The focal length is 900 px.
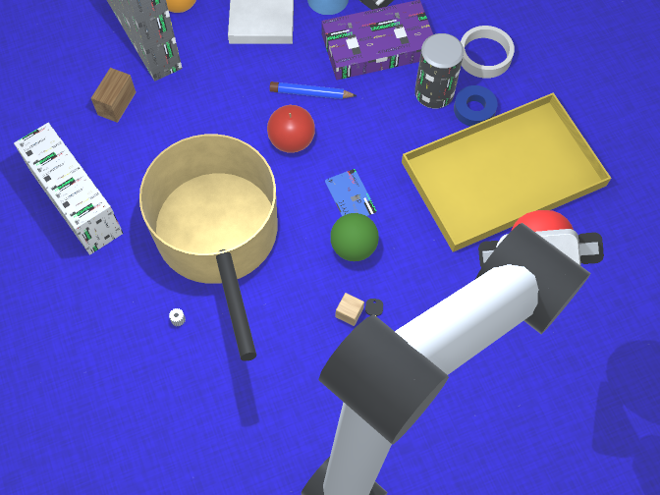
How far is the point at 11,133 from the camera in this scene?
1.49 m

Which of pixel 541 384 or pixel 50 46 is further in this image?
pixel 50 46

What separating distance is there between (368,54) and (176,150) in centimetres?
37.7

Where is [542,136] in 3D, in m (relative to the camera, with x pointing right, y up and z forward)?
(0.348, 0.182, 1.487)

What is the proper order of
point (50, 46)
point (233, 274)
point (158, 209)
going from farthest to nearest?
point (50, 46)
point (158, 209)
point (233, 274)

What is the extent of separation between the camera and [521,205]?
143.4 centimetres

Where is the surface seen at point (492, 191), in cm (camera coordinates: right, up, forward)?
(25.9, 9.0, 144.5)

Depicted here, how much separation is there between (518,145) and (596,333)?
33.2 cm

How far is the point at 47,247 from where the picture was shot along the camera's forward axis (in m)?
1.40

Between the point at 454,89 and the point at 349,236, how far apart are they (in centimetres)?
33.2

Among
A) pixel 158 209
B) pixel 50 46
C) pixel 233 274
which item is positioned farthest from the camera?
pixel 50 46

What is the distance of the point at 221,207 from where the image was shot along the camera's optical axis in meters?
1.43

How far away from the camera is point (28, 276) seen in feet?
4.53

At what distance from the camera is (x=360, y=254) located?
134.9 cm

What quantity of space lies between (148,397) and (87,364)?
10.6 centimetres

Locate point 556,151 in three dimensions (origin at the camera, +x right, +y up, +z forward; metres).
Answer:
(0.367, 0.155, 1.475)

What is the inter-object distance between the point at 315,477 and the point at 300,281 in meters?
0.35

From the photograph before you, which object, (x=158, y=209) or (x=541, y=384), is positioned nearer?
(x=541, y=384)

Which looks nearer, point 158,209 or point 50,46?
point 158,209

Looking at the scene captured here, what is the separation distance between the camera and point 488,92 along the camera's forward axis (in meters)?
1.50

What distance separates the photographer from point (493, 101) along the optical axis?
4.905ft

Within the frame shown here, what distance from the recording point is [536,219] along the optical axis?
3.520 ft

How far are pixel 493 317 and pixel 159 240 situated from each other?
0.62 m
